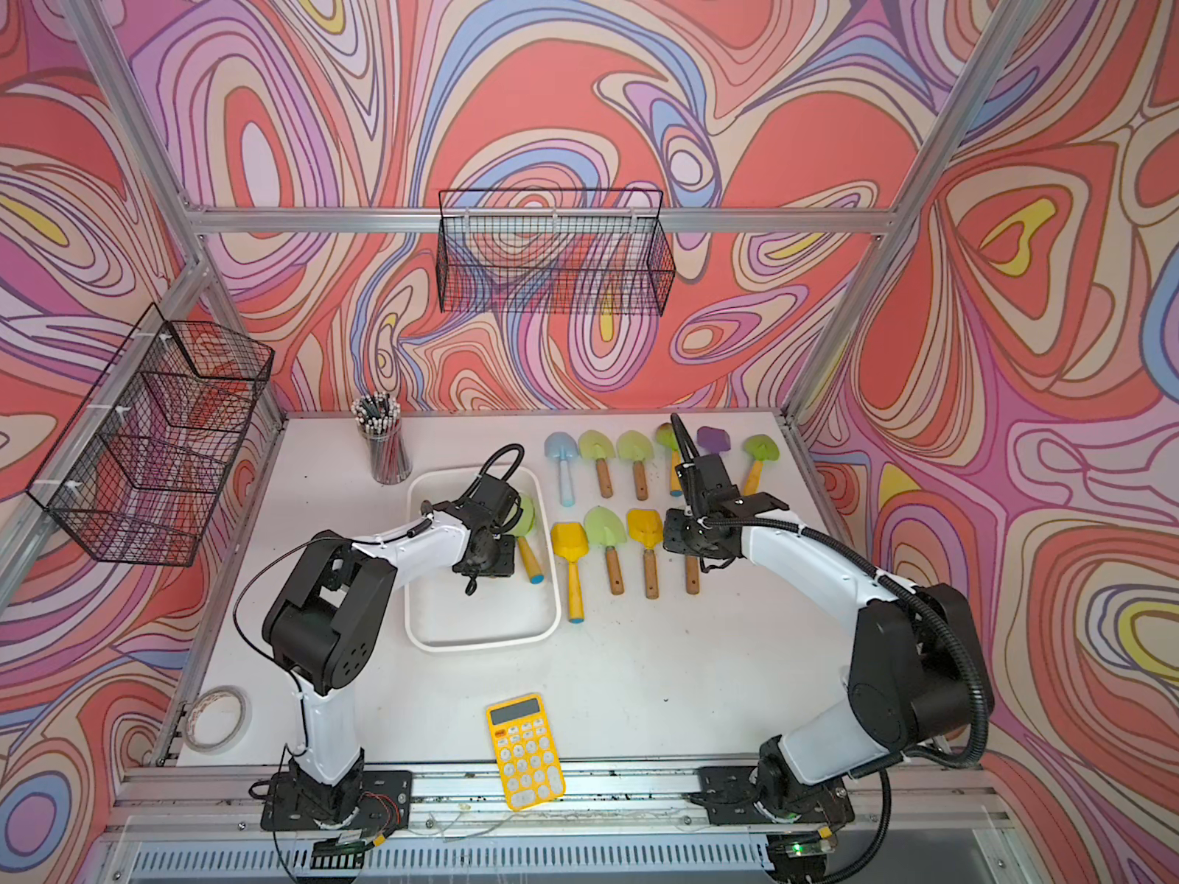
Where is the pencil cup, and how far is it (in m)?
(377, 415), 0.975 m
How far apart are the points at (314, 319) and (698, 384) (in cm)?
83.7
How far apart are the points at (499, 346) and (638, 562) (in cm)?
52.2
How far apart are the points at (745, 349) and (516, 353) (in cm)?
48.7
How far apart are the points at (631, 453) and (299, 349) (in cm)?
72.8
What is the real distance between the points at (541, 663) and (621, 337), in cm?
66.2
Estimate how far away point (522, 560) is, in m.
0.97
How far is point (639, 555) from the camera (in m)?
0.99
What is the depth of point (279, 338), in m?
1.10
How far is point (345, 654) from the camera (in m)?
0.49
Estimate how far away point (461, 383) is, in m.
1.21
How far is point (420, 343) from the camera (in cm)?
112.4
